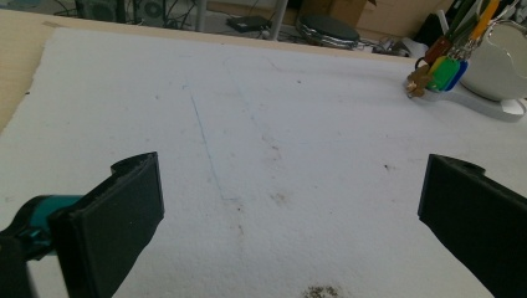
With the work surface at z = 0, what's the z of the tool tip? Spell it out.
eight centimetres
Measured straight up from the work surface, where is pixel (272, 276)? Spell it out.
zero centimetres
